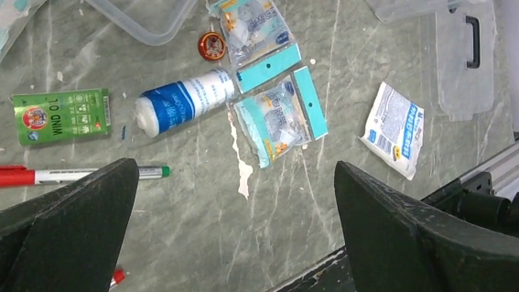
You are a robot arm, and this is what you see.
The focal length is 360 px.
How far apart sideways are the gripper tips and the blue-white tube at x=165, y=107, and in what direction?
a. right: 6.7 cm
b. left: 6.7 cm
b
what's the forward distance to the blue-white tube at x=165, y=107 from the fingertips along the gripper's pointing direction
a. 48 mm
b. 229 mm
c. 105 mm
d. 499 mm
c
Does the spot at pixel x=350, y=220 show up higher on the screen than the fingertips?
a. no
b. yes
a
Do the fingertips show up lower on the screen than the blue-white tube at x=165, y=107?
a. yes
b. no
a
